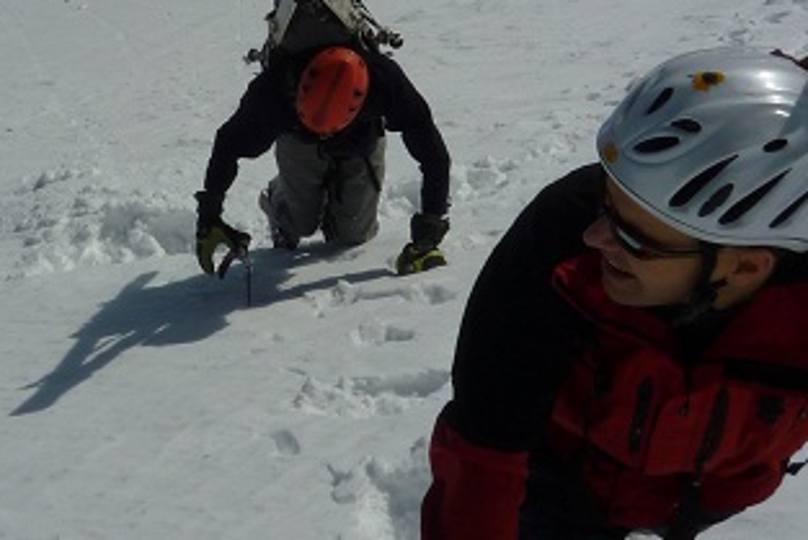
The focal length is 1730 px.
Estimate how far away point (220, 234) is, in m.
5.330
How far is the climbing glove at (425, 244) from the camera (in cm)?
540.0
